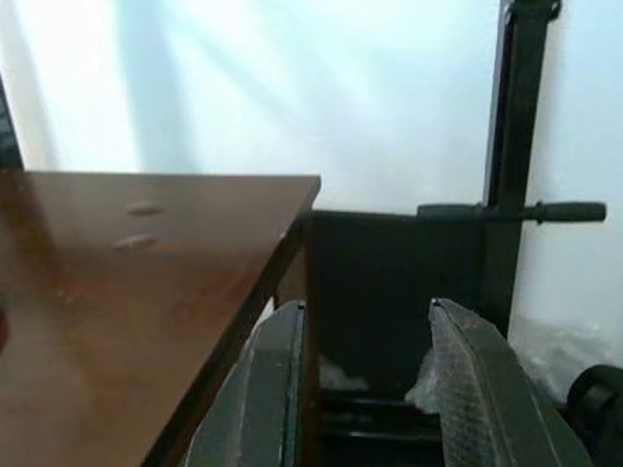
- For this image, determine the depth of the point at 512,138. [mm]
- 778 millimetres
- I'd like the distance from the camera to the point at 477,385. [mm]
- 82 millimetres
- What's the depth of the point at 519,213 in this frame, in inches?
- 32 inches
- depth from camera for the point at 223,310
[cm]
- 43 centimetres
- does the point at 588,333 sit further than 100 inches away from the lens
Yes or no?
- no
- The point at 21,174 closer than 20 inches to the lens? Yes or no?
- no
